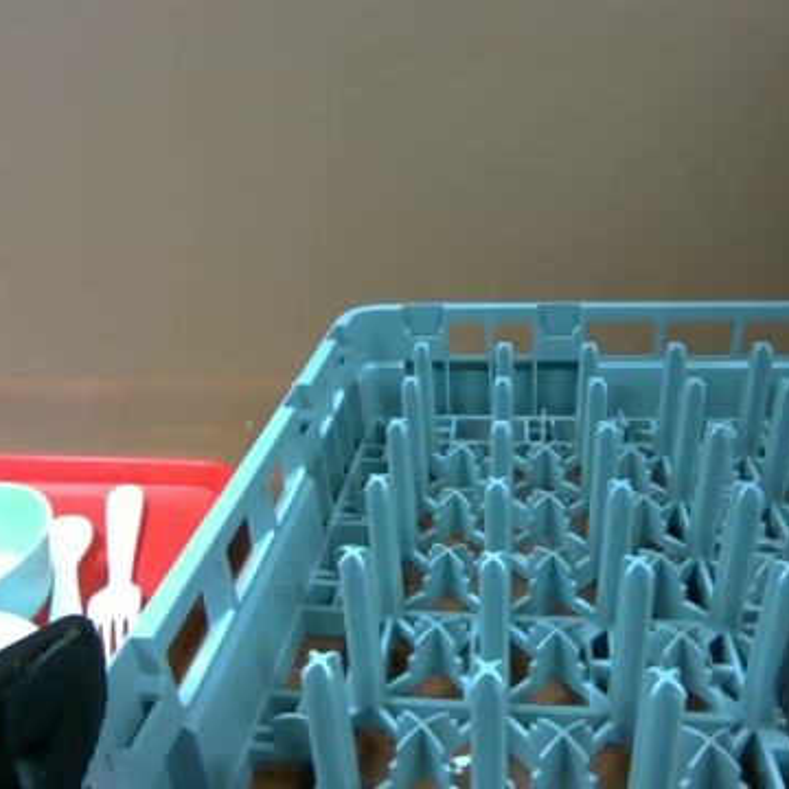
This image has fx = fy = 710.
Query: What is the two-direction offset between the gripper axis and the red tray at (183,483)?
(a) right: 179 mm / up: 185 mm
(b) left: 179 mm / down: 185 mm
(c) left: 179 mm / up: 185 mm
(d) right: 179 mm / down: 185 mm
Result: b
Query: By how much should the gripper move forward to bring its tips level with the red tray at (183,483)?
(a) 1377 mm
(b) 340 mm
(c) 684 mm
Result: b
